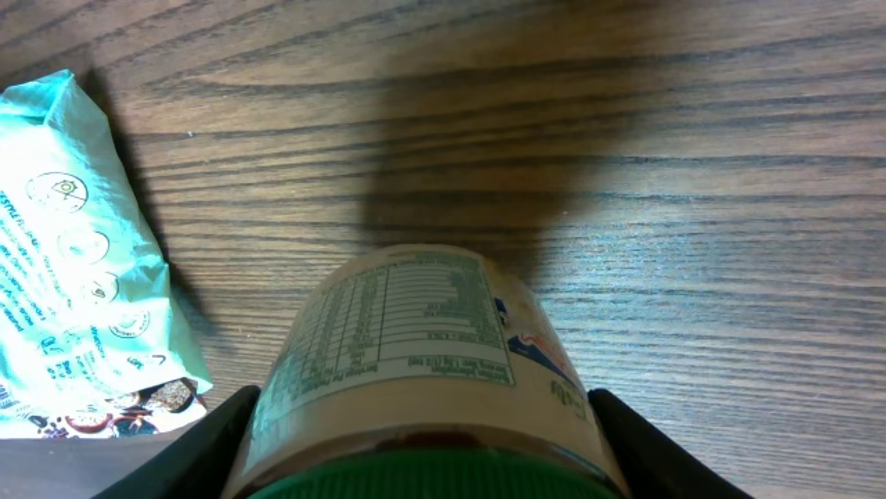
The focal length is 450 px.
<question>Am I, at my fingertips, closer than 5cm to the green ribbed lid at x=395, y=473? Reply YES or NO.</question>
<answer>YES.</answer>
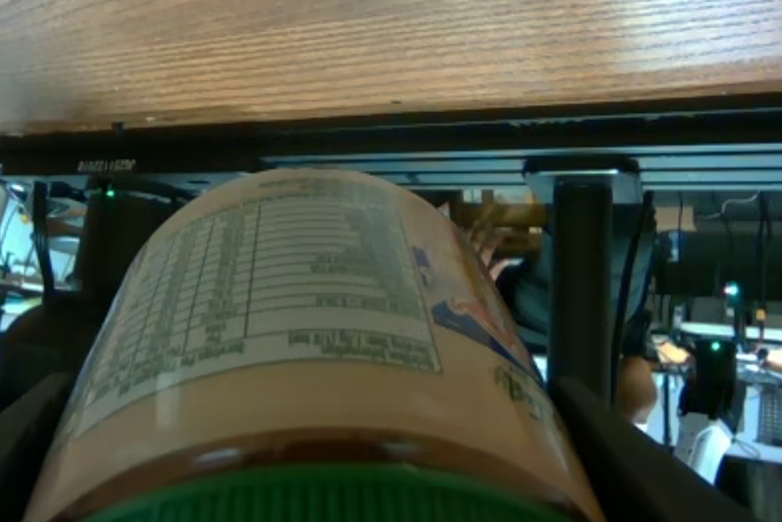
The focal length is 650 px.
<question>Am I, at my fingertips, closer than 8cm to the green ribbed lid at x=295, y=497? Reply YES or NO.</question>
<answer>YES.</answer>
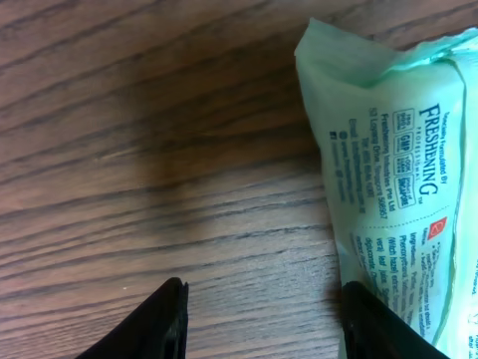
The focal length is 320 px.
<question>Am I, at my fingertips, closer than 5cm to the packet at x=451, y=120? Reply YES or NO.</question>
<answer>NO.</answer>
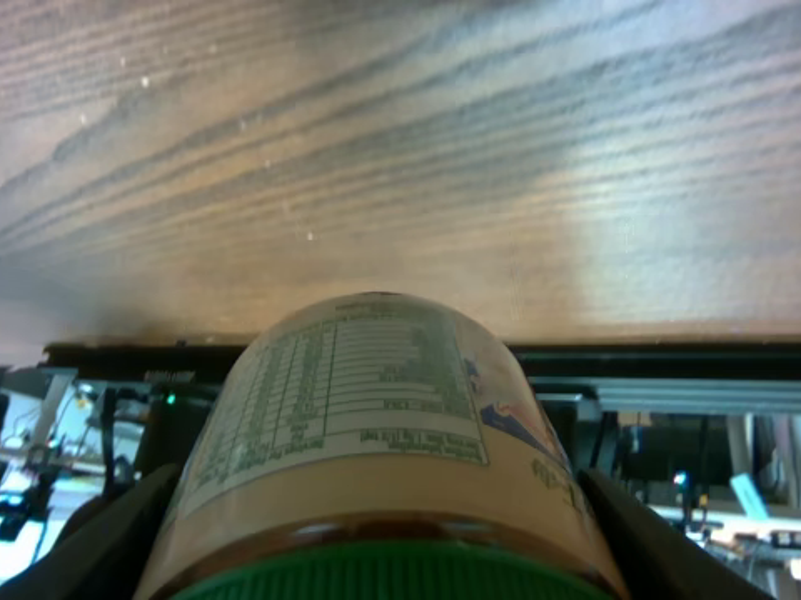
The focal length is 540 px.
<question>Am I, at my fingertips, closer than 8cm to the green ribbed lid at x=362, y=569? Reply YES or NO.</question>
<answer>YES.</answer>
